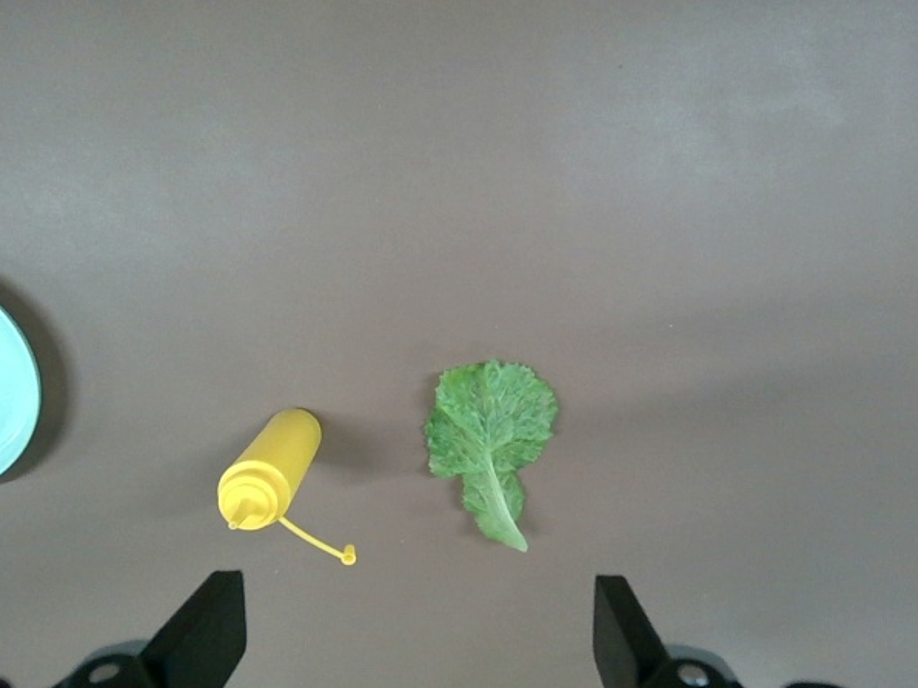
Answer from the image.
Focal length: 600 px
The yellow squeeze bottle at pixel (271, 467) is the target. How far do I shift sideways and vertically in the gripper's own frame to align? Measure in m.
0.115 m left, 0.030 m down

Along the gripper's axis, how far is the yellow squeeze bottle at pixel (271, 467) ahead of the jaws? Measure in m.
0.230 m

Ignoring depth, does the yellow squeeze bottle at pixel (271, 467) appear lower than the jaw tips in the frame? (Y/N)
N

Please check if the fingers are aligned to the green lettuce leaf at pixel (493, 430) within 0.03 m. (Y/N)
N

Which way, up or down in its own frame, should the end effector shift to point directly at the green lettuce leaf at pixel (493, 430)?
down

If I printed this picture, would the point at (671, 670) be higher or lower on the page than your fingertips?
lower

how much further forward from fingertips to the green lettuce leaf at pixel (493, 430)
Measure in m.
0.355 m

